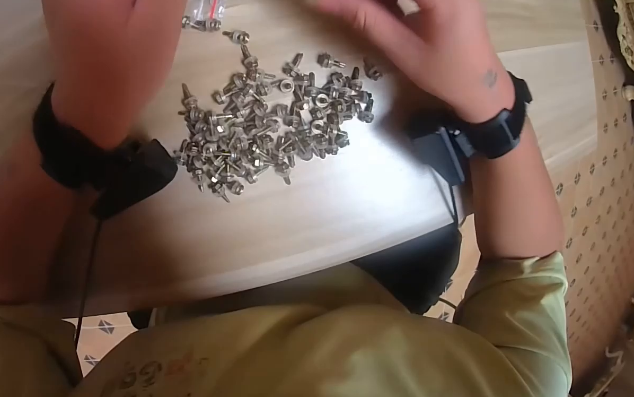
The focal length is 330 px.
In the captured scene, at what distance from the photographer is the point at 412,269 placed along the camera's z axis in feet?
1.395

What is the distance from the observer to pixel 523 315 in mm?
239

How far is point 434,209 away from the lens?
0.310 m

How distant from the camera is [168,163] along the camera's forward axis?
0.673 feet

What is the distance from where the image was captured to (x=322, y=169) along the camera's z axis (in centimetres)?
27.1

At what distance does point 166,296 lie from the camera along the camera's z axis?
28.5 cm

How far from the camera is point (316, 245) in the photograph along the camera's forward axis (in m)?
0.293

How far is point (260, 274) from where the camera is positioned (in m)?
0.290

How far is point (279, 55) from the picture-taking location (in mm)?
235

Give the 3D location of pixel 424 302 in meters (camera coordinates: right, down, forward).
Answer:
(0.168, 0.158, 0.464)
